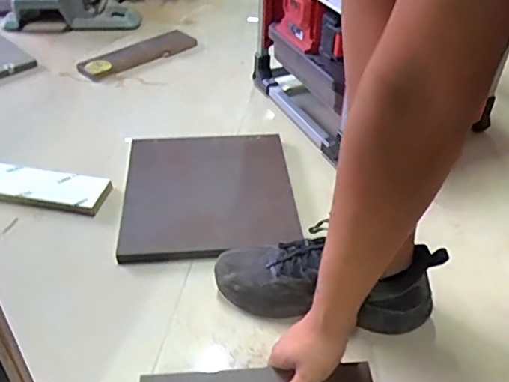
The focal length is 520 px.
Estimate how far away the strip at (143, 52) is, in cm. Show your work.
Edge pixels: (81, 74), (191, 36)
Real size ≈ 29.6 cm
Size in the image = √((191 - 81)² + (74 - 36)²) = 116 px
Depth = focal length · real size / size in the image = 520 · 29.6 / 116 = 132.7 cm
